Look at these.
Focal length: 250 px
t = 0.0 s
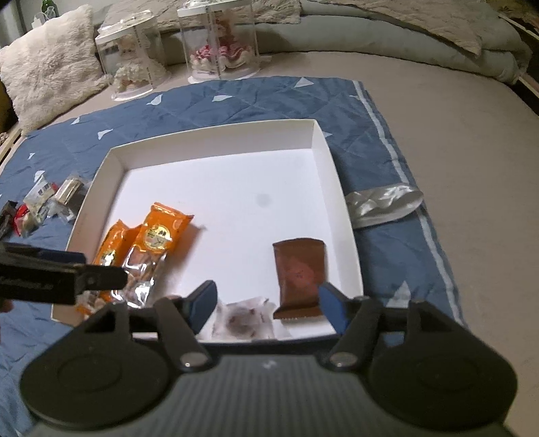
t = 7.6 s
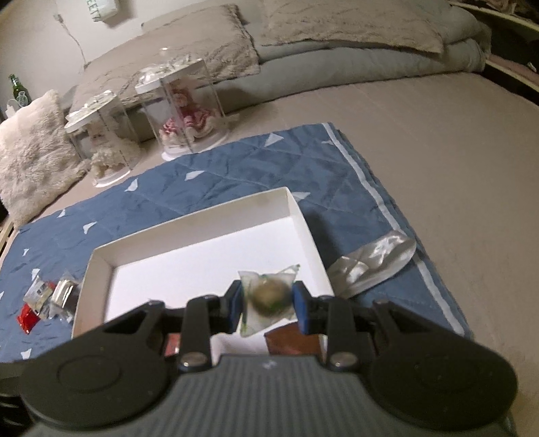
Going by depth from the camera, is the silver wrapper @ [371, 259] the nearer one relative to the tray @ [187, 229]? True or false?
True.

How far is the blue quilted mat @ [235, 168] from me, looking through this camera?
462 millimeters.

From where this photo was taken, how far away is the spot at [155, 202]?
444 millimeters.

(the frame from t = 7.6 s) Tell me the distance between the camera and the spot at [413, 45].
640 millimeters.

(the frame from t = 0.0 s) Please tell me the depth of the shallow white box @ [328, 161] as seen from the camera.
285 millimeters.

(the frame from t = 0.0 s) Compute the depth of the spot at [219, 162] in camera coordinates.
358 millimeters.

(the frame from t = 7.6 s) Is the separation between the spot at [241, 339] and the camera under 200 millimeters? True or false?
False.

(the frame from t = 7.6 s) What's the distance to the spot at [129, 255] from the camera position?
351 millimeters.

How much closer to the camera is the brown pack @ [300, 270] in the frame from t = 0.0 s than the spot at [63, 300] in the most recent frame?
60 millimeters.

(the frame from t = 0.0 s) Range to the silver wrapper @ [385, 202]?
288 millimeters.

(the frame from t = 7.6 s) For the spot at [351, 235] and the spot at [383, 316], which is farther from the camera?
The spot at [351, 235].

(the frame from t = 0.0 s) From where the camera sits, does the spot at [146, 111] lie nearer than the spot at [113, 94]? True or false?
True.

